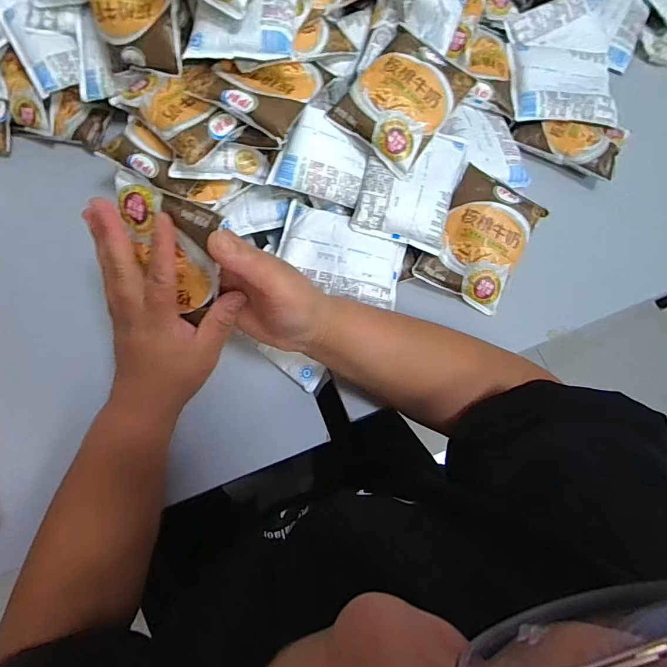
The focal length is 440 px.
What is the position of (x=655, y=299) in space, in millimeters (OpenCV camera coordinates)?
(889, -93, 1227)

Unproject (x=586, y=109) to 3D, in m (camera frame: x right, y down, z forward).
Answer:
(0.288, -0.254, 0.504)

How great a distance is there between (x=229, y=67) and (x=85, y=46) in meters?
0.187

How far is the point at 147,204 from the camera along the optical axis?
1.082ft

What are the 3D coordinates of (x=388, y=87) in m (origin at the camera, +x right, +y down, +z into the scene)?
(0.053, -0.236, 0.426)

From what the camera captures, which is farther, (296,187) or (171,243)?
(296,187)

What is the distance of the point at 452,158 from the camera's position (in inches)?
17.99

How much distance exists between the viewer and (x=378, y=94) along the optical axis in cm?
42.5

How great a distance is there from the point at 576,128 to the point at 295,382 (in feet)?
1.380

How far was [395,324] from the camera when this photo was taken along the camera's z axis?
37.7cm

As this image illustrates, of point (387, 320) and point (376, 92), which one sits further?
point (376, 92)

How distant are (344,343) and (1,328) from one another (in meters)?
0.376

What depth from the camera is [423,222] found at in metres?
0.441

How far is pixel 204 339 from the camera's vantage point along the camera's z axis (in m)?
0.358

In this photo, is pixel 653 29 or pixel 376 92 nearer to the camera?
pixel 376 92

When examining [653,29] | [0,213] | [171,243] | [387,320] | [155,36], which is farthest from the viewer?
[653,29]

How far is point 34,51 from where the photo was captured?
472mm

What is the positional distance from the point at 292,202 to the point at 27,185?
12.58 inches

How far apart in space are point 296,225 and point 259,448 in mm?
224

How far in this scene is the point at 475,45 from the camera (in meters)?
0.493

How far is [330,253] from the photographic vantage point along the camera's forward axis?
1.445ft

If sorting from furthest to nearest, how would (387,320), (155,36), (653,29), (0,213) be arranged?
(653,29) → (0,213) → (155,36) → (387,320)

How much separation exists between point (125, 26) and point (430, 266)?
370 millimetres
